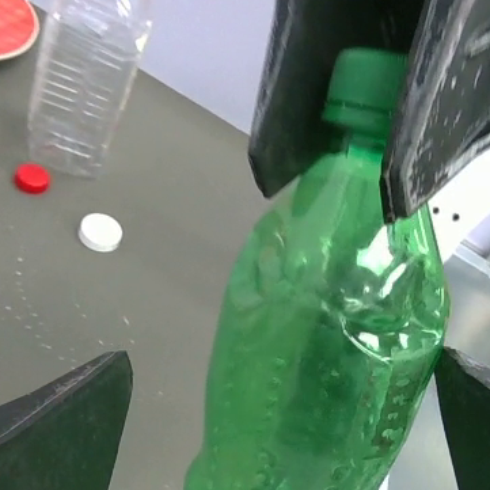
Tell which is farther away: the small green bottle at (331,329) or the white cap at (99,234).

white cap

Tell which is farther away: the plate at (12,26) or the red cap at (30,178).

plate

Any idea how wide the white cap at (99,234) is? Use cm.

4.1

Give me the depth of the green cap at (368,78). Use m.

0.120

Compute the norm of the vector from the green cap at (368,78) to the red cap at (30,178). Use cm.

48.2

